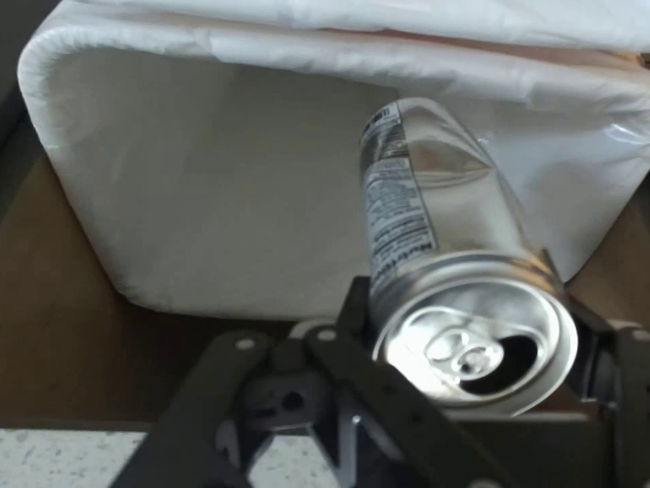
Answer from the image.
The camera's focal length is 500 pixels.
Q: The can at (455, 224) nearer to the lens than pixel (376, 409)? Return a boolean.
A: False
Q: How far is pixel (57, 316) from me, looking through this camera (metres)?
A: 0.341m
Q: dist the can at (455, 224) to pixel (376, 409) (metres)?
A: 0.070m
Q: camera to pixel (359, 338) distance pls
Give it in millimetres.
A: 126mm
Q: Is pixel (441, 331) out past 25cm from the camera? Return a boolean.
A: False
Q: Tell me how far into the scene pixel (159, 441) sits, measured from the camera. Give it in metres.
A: 0.088m
